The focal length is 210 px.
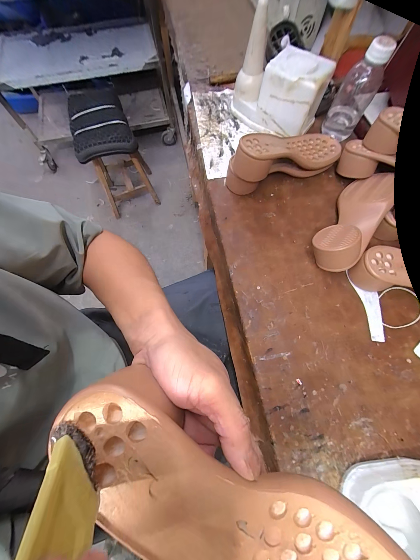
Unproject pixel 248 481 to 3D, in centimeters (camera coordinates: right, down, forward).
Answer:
(2.3, 12.1, 12.3)

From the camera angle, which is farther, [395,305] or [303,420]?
[395,305]

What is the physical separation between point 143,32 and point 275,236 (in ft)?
4.59

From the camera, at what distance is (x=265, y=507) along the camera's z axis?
0.13 m

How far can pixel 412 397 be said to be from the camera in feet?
1.01

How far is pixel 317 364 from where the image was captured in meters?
0.33

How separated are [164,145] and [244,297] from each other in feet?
4.94

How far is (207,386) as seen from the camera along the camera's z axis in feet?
0.43

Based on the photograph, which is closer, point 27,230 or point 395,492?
point 27,230

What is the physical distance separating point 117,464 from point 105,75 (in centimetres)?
161.4

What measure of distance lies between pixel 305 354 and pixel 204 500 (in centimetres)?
26.4

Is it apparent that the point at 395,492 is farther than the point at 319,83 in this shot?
No

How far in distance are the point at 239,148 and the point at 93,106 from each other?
941 mm

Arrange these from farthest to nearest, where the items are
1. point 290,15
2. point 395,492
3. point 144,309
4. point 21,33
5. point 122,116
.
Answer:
point 21,33, point 122,116, point 290,15, point 395,492, point 144,309

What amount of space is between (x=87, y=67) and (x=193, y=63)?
0.87 m

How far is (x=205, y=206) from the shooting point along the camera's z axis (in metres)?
0.52

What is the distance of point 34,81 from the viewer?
1.03 m

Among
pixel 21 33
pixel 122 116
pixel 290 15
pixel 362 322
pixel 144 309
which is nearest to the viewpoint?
pixel 144 309

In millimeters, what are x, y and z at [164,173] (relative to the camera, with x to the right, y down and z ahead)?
(-311, -726, 1411)

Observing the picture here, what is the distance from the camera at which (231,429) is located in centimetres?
13.0

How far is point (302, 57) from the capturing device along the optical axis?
40.4cm

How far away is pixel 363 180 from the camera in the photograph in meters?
0.42

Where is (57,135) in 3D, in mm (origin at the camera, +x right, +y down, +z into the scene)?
(-1038, -984, 1406)
